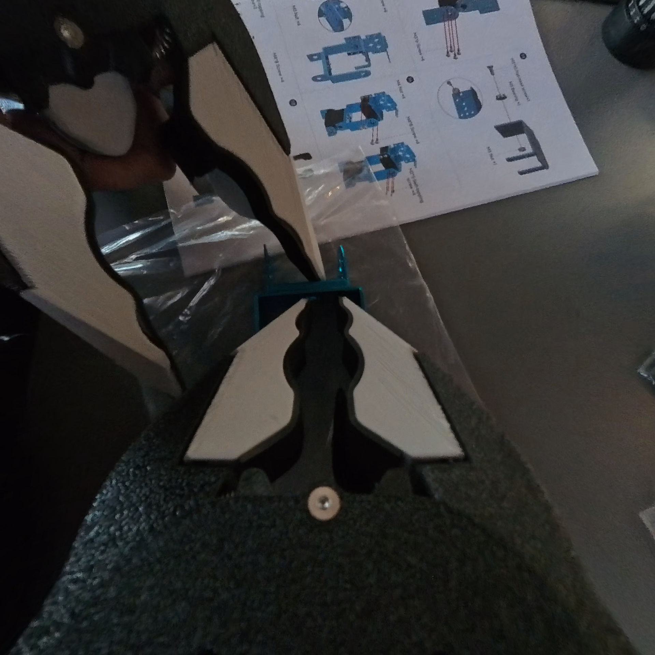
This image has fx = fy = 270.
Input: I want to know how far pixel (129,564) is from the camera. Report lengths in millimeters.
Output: The camera is 44 mm from pixel (129,564).
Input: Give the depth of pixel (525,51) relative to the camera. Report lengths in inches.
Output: I'd estimate 8.0 in.
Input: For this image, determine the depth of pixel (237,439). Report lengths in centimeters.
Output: That's 6.7 cm.
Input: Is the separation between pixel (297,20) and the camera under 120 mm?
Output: no
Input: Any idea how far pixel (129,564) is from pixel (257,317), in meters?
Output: The distance is about 0.106 m.
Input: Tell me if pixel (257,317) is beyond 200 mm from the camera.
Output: no
